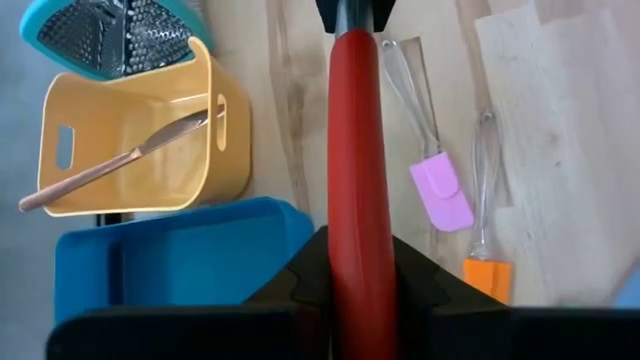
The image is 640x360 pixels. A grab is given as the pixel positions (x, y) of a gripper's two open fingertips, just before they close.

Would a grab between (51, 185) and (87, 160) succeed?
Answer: Yes

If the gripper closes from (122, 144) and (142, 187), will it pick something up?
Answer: Yes

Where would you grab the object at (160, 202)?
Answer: [[138, 139], [144, 181]]

